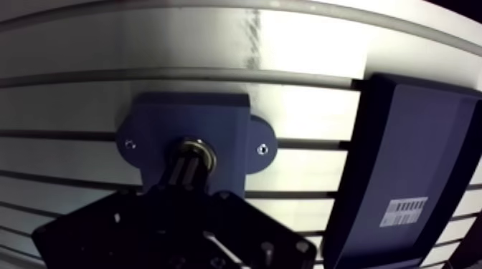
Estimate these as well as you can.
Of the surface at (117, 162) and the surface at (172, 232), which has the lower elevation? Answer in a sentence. It's the surface at (117, 162).
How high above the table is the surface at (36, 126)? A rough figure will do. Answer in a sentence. It's 0 centimeters up.
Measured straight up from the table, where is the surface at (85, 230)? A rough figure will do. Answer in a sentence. Its height is 11 centimeters.
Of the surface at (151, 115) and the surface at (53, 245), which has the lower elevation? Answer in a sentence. It's the surface at (151, 115).
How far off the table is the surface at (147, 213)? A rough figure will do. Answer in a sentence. Its height is 10 centimeters.
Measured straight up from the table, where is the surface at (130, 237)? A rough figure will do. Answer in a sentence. Its height is 11 centimeters.
